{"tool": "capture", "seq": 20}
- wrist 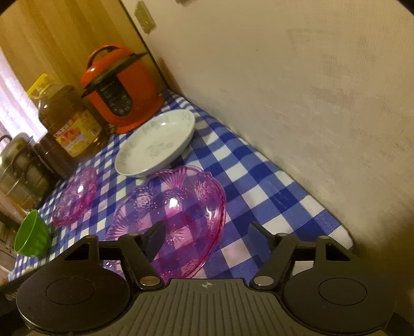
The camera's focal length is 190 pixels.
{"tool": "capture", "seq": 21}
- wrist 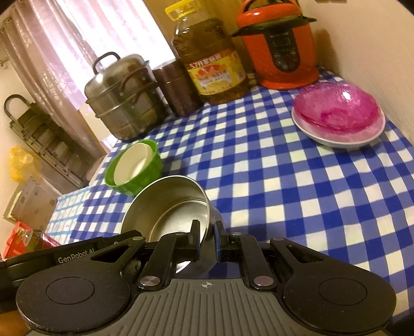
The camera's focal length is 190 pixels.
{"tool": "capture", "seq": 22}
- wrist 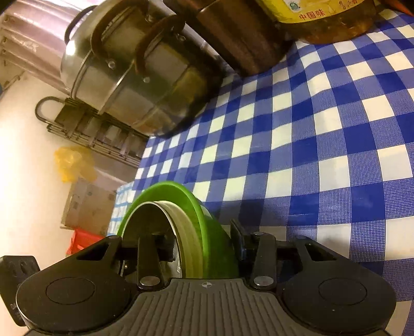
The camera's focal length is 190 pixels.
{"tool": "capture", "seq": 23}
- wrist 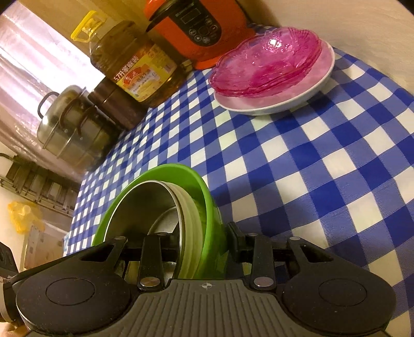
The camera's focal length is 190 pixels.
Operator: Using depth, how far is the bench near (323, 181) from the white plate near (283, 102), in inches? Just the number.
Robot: 3.9
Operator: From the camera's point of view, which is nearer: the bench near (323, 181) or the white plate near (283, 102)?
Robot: bench
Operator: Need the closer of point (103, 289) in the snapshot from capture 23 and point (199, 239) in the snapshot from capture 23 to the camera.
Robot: point (103, 289) in the snapshot from capture 23
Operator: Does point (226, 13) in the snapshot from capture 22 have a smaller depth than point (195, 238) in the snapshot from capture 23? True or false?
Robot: false
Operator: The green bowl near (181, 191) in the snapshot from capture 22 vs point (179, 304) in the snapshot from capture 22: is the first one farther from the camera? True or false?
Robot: true
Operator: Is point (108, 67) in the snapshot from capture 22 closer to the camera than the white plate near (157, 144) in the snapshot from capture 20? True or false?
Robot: true
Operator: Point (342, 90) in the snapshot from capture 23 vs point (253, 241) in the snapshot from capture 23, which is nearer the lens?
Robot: point (253, 241) in the snapshot from capture 23
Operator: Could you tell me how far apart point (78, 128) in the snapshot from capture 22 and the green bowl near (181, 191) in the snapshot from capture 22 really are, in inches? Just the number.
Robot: 85.4
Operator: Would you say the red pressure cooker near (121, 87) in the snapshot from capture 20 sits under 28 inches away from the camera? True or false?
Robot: true
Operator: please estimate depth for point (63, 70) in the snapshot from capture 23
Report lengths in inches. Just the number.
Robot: 43.1
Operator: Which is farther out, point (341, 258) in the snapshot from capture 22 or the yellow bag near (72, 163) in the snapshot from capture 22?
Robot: yellow bag near (72, 163) in the snapshot from capture 22
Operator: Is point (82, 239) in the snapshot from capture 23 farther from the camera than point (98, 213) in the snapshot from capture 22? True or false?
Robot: false
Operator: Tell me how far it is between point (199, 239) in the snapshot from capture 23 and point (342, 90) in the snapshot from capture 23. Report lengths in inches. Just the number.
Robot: 9.6
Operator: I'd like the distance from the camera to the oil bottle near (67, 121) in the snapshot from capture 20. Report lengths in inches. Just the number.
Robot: 19.2
